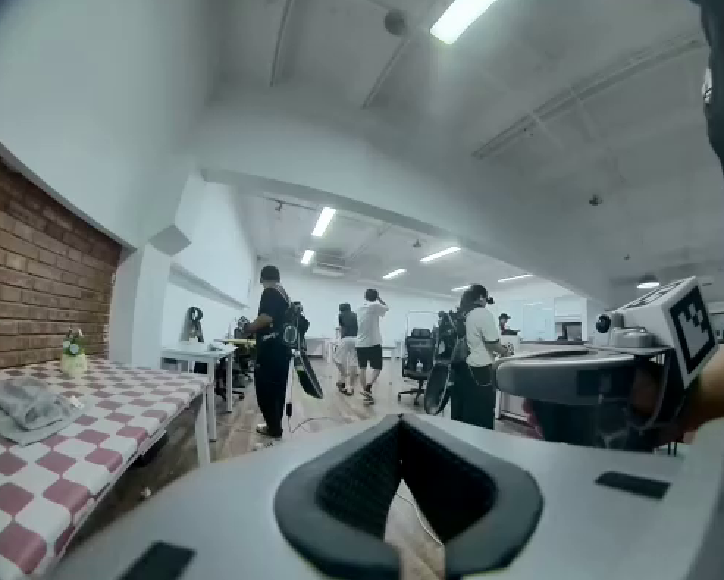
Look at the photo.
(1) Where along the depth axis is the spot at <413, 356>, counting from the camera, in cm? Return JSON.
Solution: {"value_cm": 334.3}
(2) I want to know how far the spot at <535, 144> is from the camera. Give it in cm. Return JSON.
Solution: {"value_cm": 193.9}
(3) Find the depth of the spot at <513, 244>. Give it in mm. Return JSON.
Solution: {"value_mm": 2511}
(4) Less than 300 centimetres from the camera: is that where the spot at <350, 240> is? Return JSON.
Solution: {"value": false}
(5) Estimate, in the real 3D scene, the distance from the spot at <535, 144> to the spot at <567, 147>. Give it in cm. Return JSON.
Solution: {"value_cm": 42.3}
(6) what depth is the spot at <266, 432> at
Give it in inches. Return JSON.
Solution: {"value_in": 74.6}
